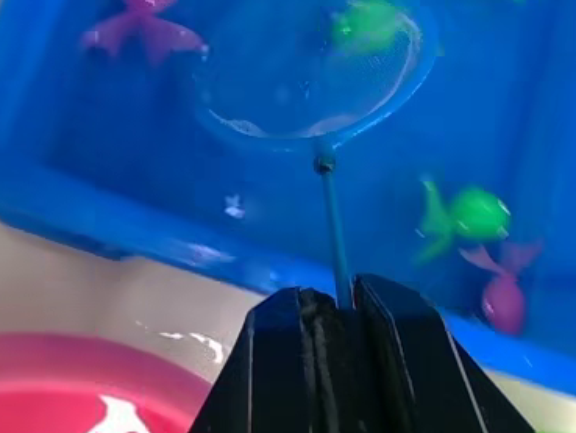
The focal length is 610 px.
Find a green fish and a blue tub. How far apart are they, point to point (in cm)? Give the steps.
Green fish: pixel (476, 216), depth ≈ 22.8 cm
Blue tub: pixel (561, 100), depth ≈ 23.9 cm
Offset in the image plane ≈ 5.9 cm
Depth offset = 23.9 − 22.8 = 1.1 cm
Straight-line distance = √(offset in the image plane² + depth offset²) = √(5.9² + 1.1²) = 6.0 cm
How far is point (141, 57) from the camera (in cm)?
19.4
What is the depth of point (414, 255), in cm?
22.4
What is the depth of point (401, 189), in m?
0.223
